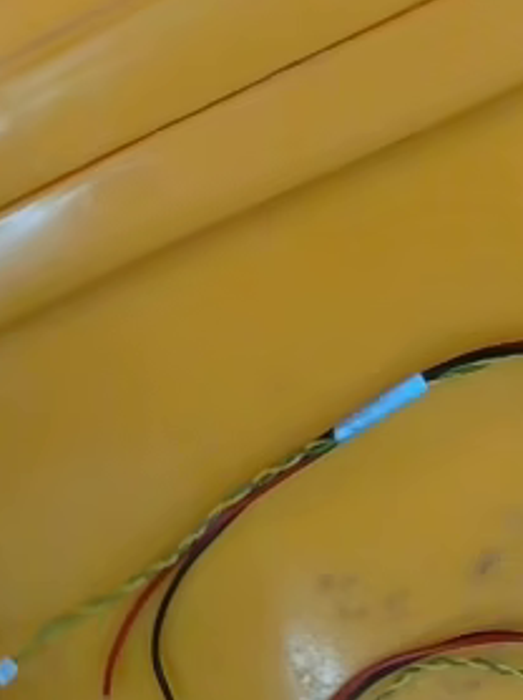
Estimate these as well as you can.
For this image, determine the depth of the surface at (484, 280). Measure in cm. The camera is 20.6 centimetres from the surface at (484, 280).
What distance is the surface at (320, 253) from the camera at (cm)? Around 20.8 centimetres.
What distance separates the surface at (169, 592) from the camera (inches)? Close to 9.6 inches.
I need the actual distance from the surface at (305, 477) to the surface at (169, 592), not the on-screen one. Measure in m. I get 0.047 metres.
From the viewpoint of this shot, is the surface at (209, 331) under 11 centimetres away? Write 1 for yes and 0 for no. 0
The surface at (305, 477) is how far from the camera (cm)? It's 22.9 centimetres away.
